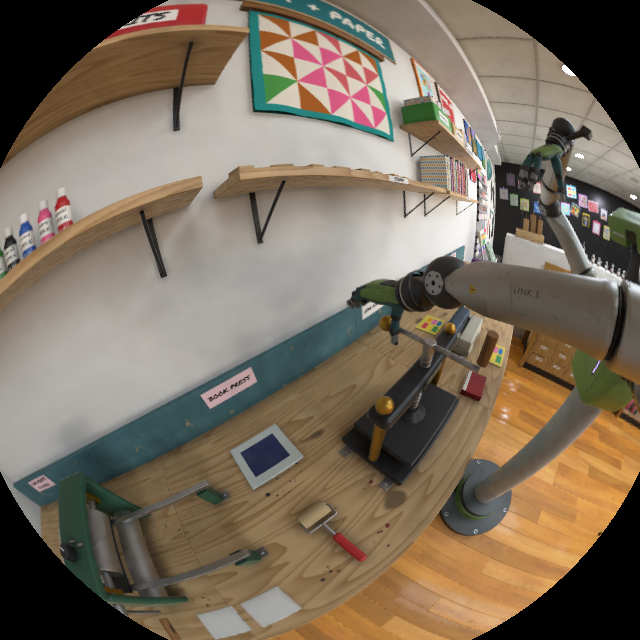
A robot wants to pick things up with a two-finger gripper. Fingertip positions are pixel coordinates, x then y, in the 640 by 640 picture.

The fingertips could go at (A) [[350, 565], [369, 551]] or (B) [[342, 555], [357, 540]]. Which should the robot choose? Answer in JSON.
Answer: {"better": "B", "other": "off_balance"}

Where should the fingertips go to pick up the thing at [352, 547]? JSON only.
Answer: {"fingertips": [[334, 548], [350, 534]]}

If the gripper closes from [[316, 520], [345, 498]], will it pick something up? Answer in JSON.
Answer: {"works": false, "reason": "finger_hits_object"}

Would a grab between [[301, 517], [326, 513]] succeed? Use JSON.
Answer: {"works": false, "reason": "too_narrow"}

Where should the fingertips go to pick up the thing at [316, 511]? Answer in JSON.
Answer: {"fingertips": [[305, 507], [322, 524]]}

